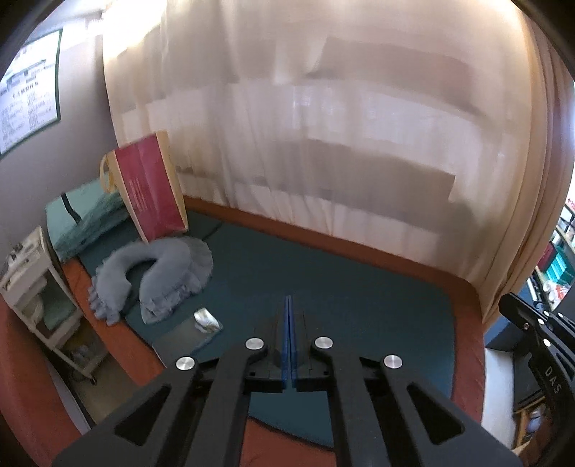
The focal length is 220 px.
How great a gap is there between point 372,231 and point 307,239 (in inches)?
8.30

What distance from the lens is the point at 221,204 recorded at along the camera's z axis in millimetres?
898

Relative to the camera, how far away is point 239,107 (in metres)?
0.58

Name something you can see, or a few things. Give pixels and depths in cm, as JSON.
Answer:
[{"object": "pillow", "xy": [157, 272], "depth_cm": 50.7}, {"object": "bed", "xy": [359, 305], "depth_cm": 50.9}, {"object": "wrapper", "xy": [206, 321], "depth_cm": 45.8}]

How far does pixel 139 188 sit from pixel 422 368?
2.881 feet

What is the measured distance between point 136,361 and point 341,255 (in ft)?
2.08

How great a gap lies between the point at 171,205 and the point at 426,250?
817 mm

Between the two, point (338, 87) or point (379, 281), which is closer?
point (338, 87)

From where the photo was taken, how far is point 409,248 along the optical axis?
25.01 inches

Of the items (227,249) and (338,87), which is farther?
(227,249)

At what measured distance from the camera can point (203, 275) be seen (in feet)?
1.83

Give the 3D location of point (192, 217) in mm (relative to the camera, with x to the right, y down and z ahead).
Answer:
(-373, -106, 807)

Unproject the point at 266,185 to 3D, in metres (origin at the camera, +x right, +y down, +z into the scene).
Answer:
(-0.071, -0.203, 0.735)

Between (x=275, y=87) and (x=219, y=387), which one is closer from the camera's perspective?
(x=219, y=387)

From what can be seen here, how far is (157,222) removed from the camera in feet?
2.00

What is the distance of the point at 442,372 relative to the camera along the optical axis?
34.2 cm

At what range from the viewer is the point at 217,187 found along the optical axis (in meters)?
0.85

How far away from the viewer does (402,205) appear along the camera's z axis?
561 mm
